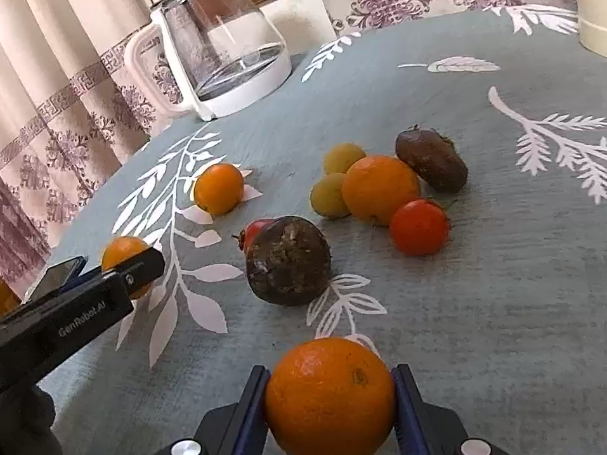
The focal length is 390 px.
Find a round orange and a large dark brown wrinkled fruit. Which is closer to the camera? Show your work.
Round orange: at (328, 400), depth ≈ 9.9 cm
Large dark brown wrinkled fruit: at (290, 254), depth ≈ 17.8 cm
Comparison: 9.9 < 17.8
Answer: round orange
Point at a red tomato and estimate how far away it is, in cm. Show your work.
Location: (420, 228)
Edges: (394, 242), (445, 214)
Size in the image = √((445 - 394)² + (242 - 214)²) = 58 px
True size ≈ 2.7 cm
Distance from the camera = focal length · true size / size in the image = 390 · 2.7 / 58 = 18.2 cm
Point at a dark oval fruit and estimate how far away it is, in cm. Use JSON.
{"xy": [430, 154], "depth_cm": 18.6}
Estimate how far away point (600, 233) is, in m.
0.15
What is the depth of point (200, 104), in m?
0.46
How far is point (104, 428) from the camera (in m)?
0.18
